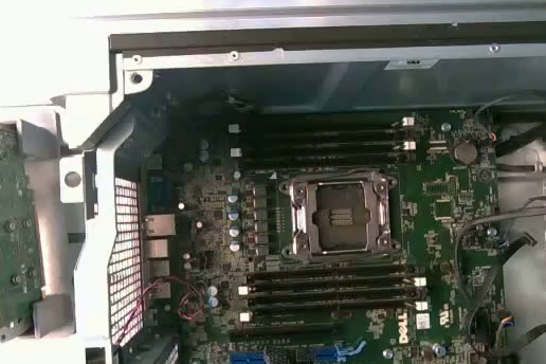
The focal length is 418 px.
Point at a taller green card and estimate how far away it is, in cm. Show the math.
Pixel: (4, 225)
Edges: (0, 126), (21, 333)
Span in the image = sqrt((21 - 0)^2 + (333 - 126)^2) = 208 px
Actual span: about 16.1 cm
Depth = focal length * actual span / span in the image = 418 * 16.1 / 208 = 32.4 cm
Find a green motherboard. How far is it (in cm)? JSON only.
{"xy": [442, 210], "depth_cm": 36.5}
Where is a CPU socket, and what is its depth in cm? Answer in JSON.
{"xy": [341, 216], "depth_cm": 36.0}
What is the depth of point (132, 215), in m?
0.307
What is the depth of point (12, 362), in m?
0.367
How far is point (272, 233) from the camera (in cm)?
36.0
